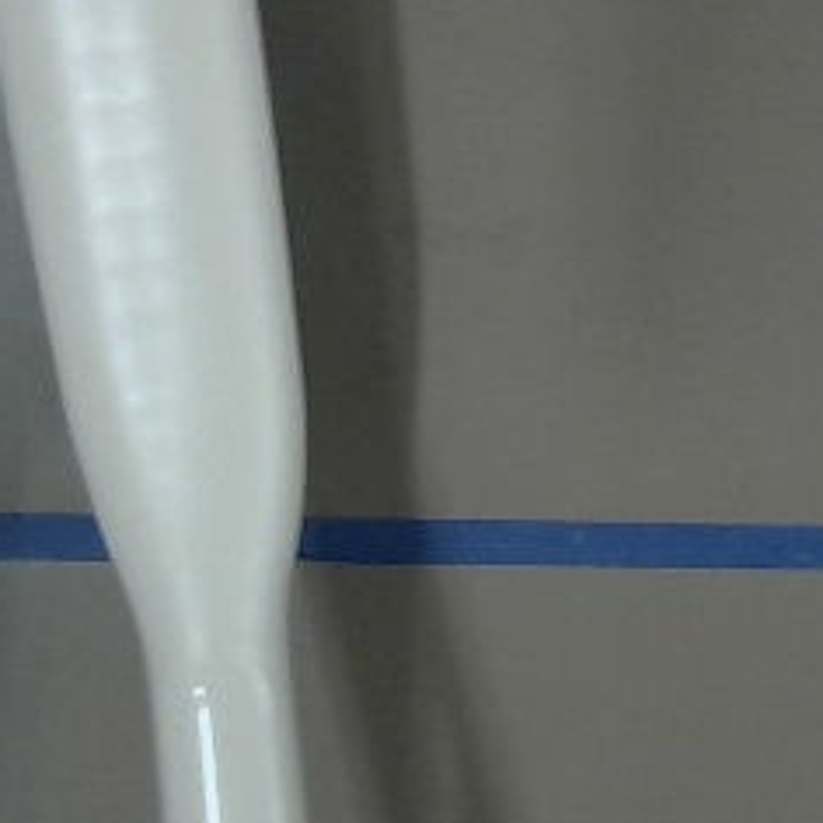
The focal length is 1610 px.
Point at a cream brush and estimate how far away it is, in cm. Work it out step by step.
Location: (137, 207)
Edges: (67, 424), (301, 385)
Apparent size = √((301 - 67)² + (424 - 385)²) = 237 px
Physical size ≈ 3.7 cm
Distance = focal length × physical size / apparent size = 1610 × 3.7 / 237 = 25.1 cm
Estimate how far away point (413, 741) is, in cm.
33.5
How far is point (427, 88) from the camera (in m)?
0.296
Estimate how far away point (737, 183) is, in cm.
30.7
